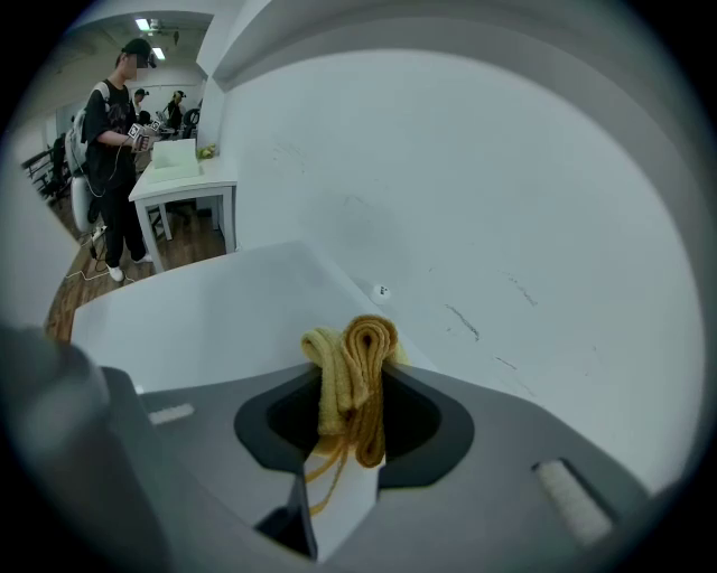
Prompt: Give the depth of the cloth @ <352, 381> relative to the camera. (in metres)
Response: 0.087 metres

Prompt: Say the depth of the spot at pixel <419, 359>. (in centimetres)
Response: 31.5 centimetres

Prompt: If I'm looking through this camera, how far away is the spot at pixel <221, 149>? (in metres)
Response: 1.024 metres

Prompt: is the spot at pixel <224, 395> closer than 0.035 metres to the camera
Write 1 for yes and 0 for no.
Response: 0

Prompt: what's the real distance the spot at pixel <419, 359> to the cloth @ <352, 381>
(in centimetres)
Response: 28.3 centimetres

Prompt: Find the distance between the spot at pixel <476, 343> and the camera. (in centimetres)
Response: 23.7 centimetres

